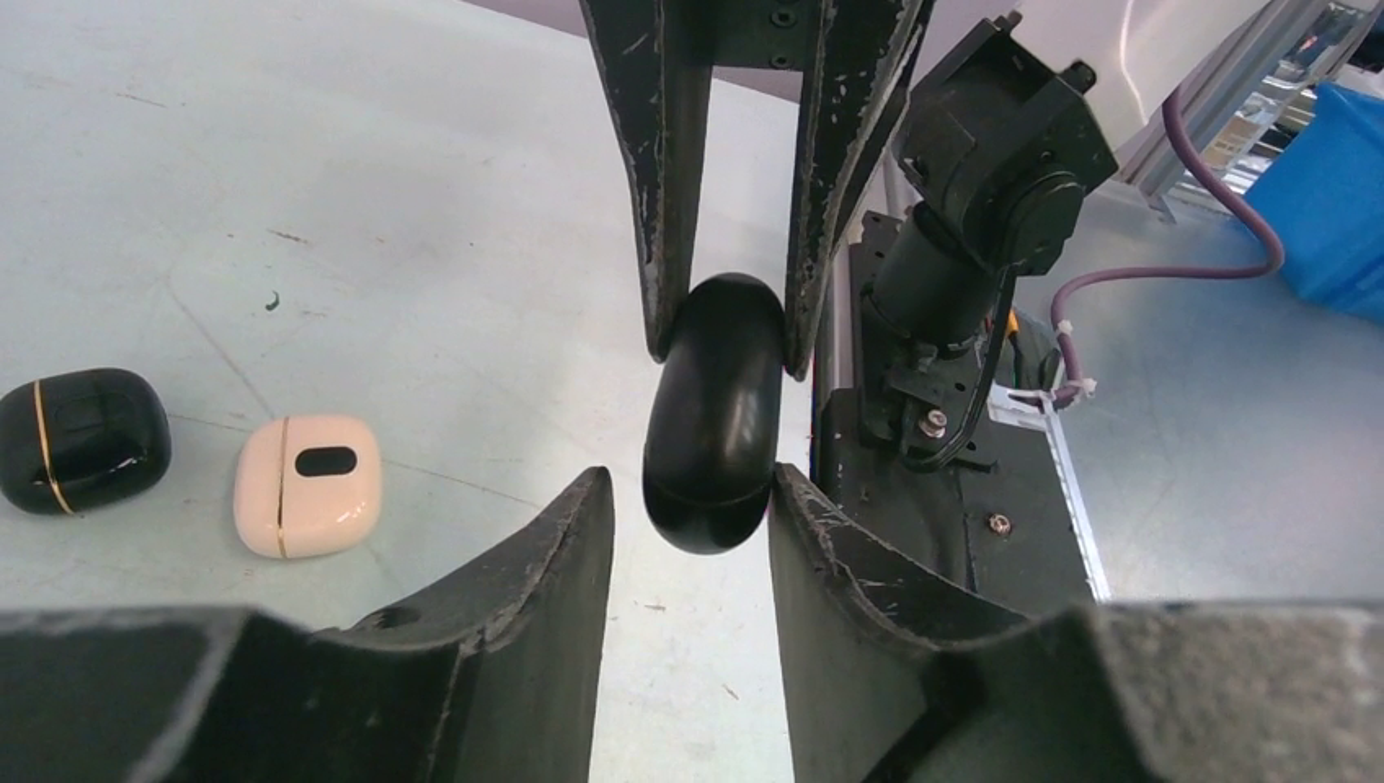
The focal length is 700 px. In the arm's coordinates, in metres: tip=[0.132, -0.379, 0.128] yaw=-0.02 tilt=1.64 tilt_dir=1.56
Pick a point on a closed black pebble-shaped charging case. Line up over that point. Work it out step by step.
Closed black pebble-shaped charging case: pixel (714, 410)
Spot straight below the gripper: (685, 476)
Error right in the picture ≈ -0.001 m
Error up in the picture ≈ -0.005 m (measured parallel to the ground, though from here the point appears above the landing spot)
Picture right, in the arm's axes = (cos(yaw), sin(yaw)) = (cos(-0.02), sin(-0.02)) = (1.000, -0.020)
Picture up, in the arm's axes = (-sin(yaw), cos(yaw)) = (0.020, 1.000)
Move = error right × picture right + error up × picture up = -0.001 × (1.000, -0.020) + (-0.005) × (0.020, 1.000) = (-0.001, -0.005) m
Target = tip + move = (0.132, -0.379) + (-0.001, -0.005) = (0.131, -0.384) m
Length of the move = √((-0.001)² + (-0.005)²) = 0.005 m
Lined up to begin with (within 0.02 m)? 0.005 < 0.02, so yes
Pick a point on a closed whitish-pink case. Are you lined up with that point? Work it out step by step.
Closed whitish-pink case: pixel (307, 483)
Spot straight below the gripper: (685, 476)
Error right in the picture ≈ -0.108 m
Error up in the picture ≈ 0.049 m
Picture right, in the arm's axes = (cos(yaw), sin(yaw)) = (cos(-0.02), sin(-0.02)) = (1.000, -0.020)
Picture up, in the arm's axes = (-sin(yaw), cos(yaw)) = (0.020, 1.000)
Move = error right × picture right + error up × picture up = -0.108 × (1.000, -0.020) + 0.049 × (0.020, 1.000) = (-0.107, 0.051) m
Target = tip + move = (0.132, -0.379) + (-0.107, 0.051) = (0.025, -0.328) m
Length of the move = √((-0.107)² + 0.051²) = 0.119 m
Lined up (within 0.02 m)? 0.119 ≥ 0.02, so no
